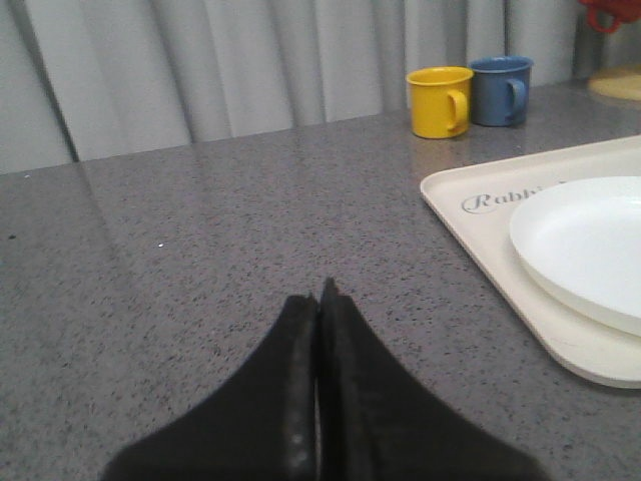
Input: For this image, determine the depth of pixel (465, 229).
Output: Close to 39 cm.
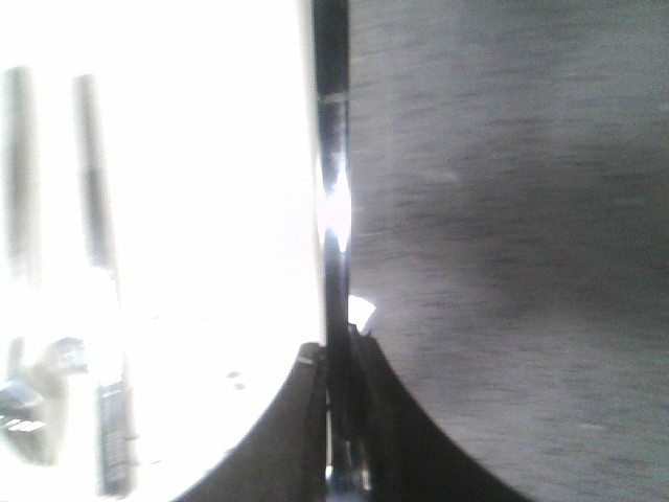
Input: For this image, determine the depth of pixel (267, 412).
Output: Close to 9 cm.
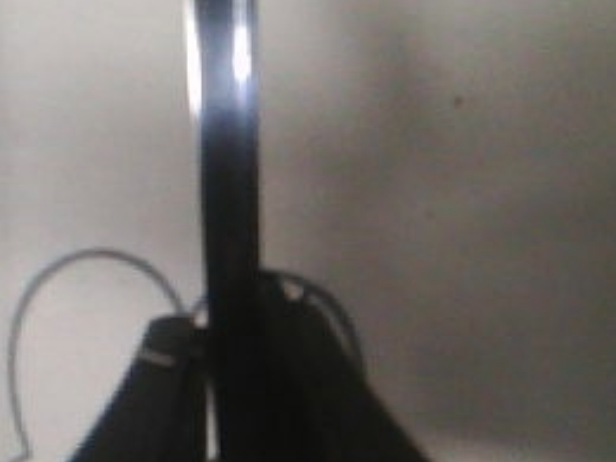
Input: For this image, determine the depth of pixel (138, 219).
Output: Close to 15 cm.
